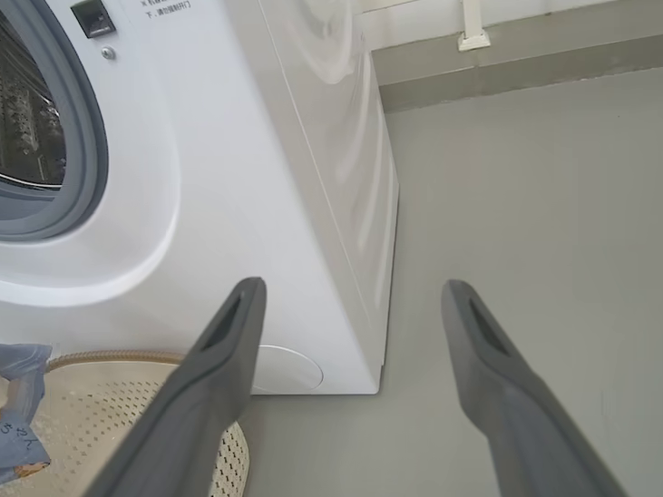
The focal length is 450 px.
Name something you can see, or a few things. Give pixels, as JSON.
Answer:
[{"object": "cream basket", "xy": [121, 428]}]

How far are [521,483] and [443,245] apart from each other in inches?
24.68

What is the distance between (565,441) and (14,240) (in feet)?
1.701

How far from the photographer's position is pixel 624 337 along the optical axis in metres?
0.492

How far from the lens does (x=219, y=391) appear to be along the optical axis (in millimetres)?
79

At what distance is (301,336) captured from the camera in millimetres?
451

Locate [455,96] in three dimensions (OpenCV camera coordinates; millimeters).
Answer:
(274, -335, 964)

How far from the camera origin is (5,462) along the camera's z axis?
377 mm

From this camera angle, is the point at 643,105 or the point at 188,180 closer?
the point at 188,180

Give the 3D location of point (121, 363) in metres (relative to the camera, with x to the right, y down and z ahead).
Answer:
(-0.239, 0.131, 0.523)

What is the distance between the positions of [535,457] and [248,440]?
1.729 ft

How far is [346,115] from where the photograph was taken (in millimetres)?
463

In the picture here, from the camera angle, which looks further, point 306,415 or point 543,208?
point 543,208

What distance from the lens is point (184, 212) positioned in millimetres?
356

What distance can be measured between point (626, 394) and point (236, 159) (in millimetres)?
440

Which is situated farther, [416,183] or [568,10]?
[568,10]

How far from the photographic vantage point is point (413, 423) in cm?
49.6

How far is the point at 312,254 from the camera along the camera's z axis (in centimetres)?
36.5
